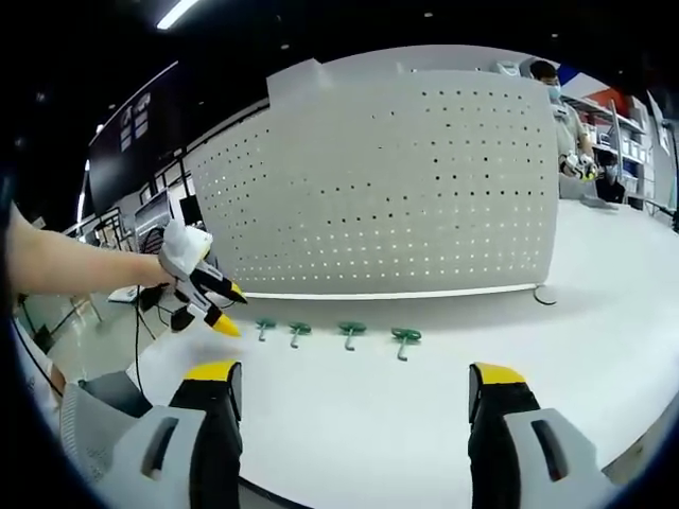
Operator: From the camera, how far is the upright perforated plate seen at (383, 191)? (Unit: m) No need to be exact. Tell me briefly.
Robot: In this image, the depth of the upright perforated plate seen at (383, 191) is roughly 0.32m.
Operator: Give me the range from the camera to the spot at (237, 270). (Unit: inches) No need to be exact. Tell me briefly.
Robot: Seen from the camera, the spot at (237, 270) lies at a depth of 19in.
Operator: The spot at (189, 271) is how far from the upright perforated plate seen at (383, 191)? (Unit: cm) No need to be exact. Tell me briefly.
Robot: The distance from the upright perforated plate seen at (383, 191) to the spot at (189, 271) is 31cm.
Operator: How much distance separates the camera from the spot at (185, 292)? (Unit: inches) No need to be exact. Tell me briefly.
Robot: The spot at (185, 292) has a depth from the camera of 10in.
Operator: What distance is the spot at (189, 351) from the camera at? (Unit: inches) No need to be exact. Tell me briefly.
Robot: The depth of the spot at (189, 351) is 13in.
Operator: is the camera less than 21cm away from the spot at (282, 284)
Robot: nope
